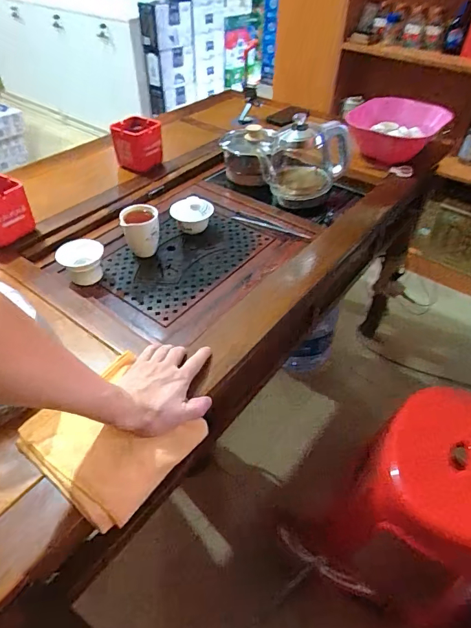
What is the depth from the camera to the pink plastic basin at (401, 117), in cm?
110.1
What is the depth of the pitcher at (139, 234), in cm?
79.2
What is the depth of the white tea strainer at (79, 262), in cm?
74.6
